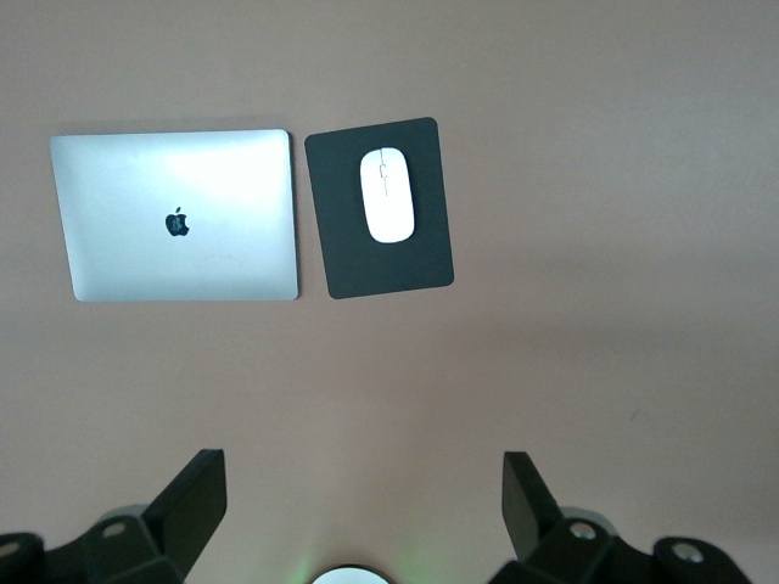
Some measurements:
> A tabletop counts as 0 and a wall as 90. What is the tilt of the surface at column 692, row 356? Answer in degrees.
0°.
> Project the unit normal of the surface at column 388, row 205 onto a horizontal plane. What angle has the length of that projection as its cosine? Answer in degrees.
87°.
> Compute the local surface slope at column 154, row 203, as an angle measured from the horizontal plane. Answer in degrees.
1°.
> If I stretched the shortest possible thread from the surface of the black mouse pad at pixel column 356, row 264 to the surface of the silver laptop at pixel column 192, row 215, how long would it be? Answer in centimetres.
2 centimetres.
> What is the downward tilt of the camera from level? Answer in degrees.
79°.
